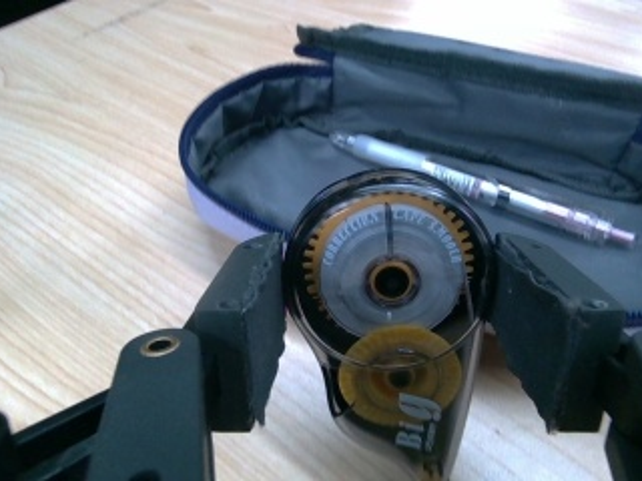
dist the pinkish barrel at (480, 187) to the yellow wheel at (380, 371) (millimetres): 131
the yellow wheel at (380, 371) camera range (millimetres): 92
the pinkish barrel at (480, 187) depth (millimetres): 195
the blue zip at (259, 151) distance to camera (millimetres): 229
